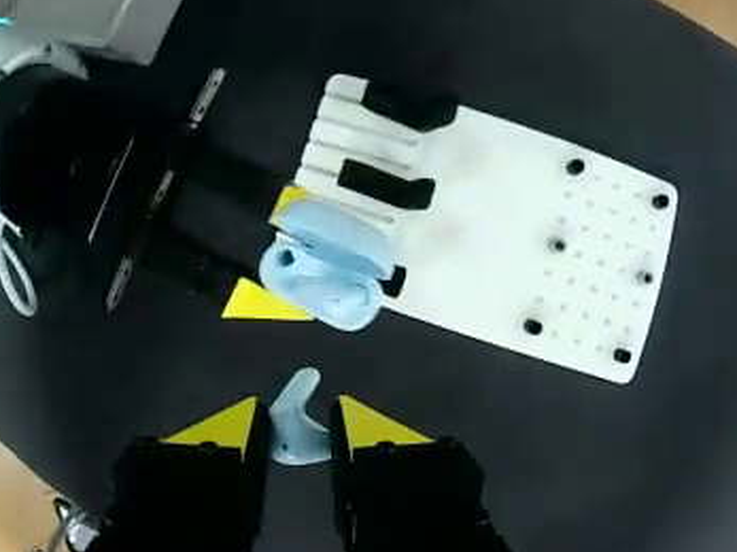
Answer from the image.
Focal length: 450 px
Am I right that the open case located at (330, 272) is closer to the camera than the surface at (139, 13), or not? Yes
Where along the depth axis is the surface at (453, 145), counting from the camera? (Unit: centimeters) About 31.6 cm
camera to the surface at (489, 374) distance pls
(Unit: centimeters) About 31.9 cm
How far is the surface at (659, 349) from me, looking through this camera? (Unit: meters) About 0.305 m
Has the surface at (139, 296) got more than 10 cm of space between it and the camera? Yes
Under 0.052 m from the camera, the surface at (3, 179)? No
